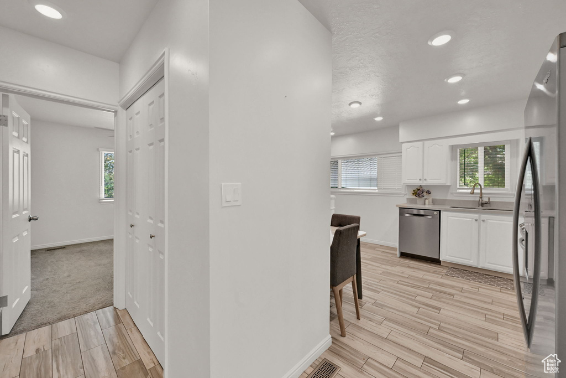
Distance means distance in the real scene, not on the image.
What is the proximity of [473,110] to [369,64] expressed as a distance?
2.50 m

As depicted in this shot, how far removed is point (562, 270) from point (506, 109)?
396cm

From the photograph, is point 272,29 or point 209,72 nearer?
point 209,72

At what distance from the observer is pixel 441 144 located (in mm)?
4156

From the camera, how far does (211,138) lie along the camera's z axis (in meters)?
1.12

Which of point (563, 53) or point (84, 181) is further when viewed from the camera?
point (84, 181)

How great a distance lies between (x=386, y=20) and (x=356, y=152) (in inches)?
161

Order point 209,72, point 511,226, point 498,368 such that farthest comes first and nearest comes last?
1. point 511,226
2. point 498,368
3. point 209,72

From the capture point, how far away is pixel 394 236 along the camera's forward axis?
5.15m

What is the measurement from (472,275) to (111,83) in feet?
17.6

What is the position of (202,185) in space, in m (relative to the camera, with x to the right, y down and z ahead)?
(-0.39, -0.02, 1.16)

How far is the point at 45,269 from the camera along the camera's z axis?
3.58m

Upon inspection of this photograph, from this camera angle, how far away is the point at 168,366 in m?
1.47

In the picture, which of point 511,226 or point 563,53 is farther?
point 511,226

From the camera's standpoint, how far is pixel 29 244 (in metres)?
2.57

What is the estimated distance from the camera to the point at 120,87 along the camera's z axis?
2.39m

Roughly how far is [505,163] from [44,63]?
599cm

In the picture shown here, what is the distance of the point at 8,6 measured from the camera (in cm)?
163

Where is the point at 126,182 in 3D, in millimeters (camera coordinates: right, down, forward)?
(-1550, -66, 2348)

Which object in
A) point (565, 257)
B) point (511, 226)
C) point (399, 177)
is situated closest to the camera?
point (565, 257)

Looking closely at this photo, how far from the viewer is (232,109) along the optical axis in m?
1.21

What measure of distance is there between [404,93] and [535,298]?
2948mm

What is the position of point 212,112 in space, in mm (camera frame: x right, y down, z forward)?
(-335, -365, 1124)
